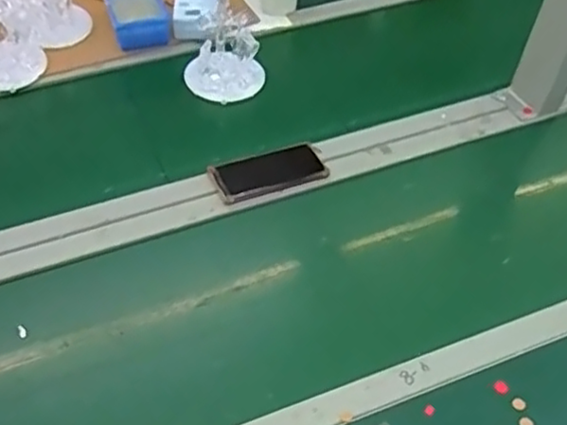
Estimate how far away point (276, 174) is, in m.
0.95
